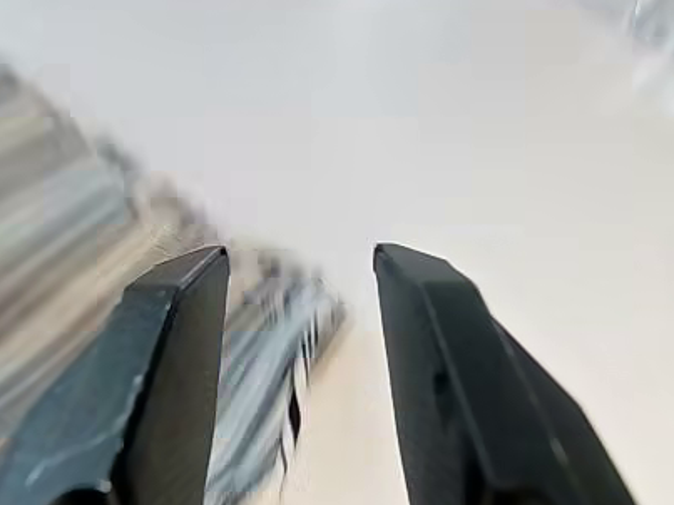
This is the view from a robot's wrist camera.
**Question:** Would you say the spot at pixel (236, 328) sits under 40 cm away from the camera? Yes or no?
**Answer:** yes

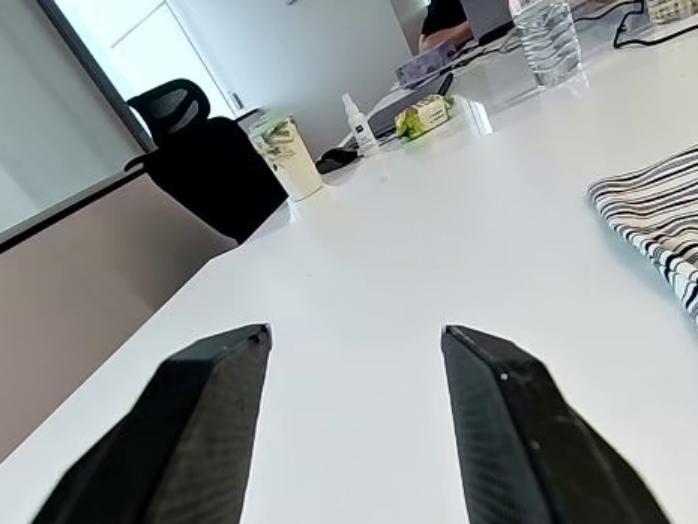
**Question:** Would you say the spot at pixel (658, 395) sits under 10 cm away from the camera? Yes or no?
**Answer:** no

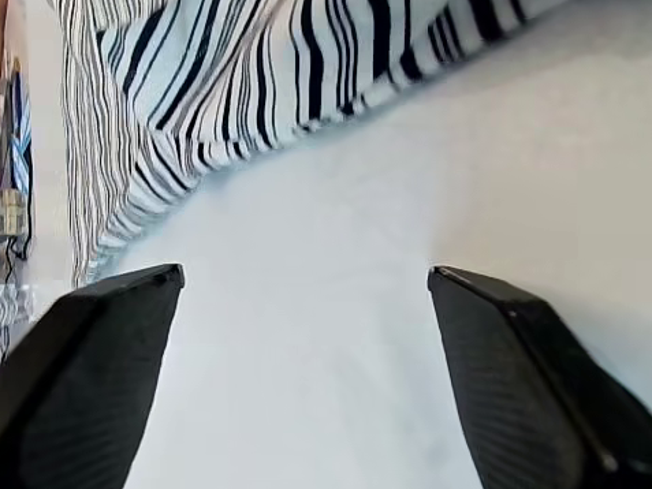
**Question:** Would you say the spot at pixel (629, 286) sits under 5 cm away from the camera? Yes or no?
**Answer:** no

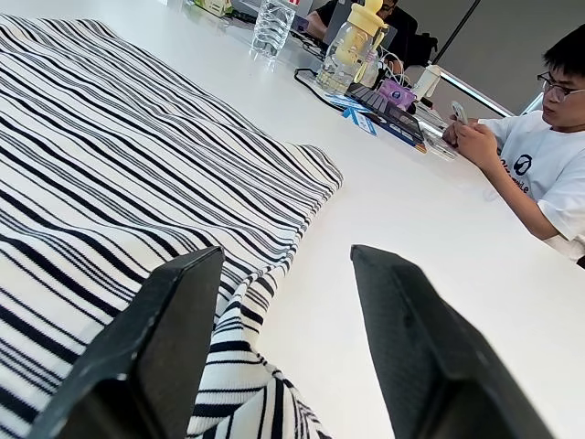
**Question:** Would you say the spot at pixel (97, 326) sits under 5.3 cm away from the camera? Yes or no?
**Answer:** no

